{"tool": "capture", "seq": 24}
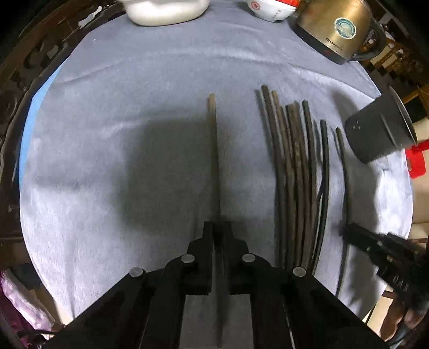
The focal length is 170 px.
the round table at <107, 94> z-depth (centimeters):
13.8
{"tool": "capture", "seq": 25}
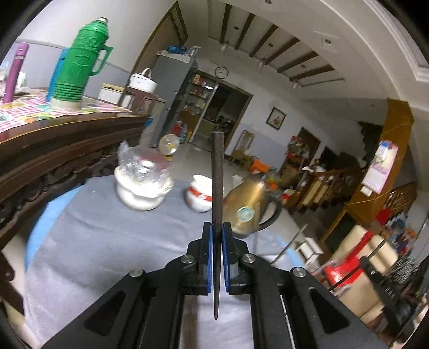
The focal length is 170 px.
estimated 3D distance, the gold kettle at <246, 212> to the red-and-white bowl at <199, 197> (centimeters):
16.1
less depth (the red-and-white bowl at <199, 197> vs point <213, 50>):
red-and-white bowl at <199, 197>
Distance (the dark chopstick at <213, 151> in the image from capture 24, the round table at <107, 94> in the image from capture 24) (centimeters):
14.2
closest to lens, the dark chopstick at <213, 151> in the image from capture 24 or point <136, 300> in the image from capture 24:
point <136, 300> in the image from capture 24
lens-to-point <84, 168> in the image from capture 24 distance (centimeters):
12.1
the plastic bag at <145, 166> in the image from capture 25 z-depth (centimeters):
39.4
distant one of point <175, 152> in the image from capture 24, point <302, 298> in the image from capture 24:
point <175, 152> in the image from capture 24
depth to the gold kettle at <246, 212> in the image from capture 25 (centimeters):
52.0
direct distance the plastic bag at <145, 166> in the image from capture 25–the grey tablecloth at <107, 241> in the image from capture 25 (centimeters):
20.9
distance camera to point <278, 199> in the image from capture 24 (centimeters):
13.6
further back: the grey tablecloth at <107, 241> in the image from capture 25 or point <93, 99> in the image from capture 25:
point <93, 99> in the image from capture 25
